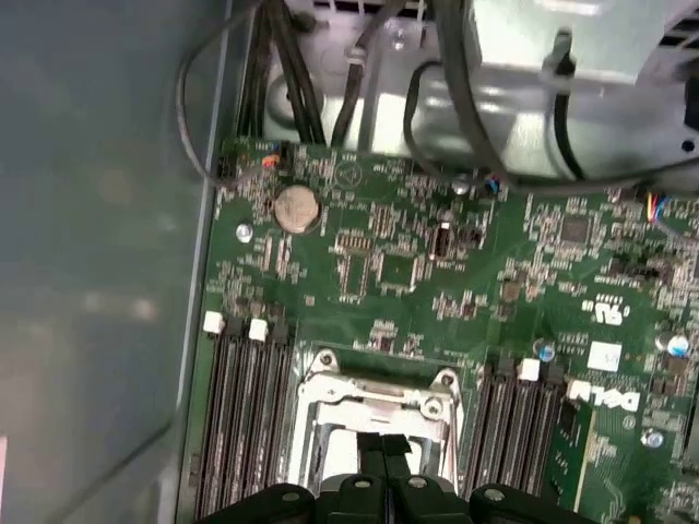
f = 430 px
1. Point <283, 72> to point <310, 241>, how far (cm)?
8.6 cm
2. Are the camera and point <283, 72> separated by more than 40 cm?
no
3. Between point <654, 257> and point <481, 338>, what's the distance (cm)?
8.2 cm
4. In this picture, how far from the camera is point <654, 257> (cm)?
18.6 cm
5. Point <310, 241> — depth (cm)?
19.8 cm
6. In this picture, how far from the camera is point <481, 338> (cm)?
19.4 cm
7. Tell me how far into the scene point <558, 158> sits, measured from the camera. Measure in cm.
20.0 cm
